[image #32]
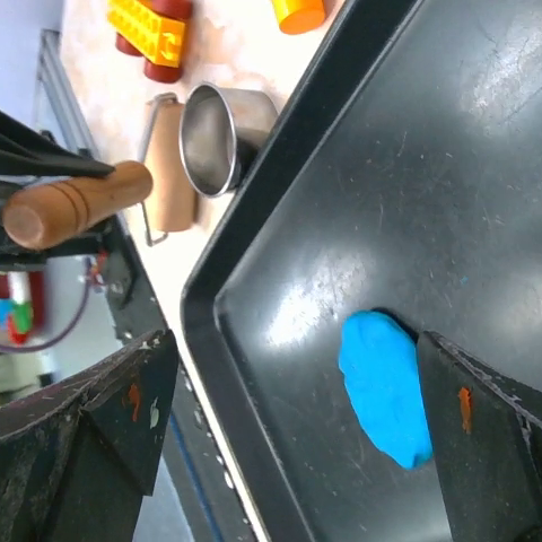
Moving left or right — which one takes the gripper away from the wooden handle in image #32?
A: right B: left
A
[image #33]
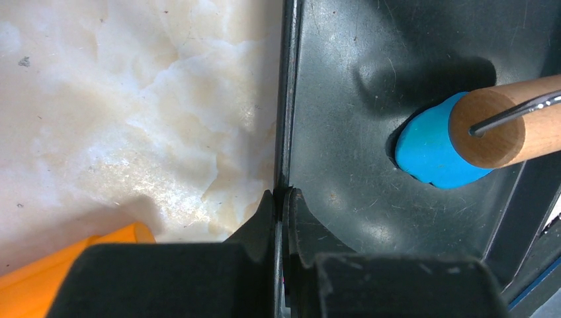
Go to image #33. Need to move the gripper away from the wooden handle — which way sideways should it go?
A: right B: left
B
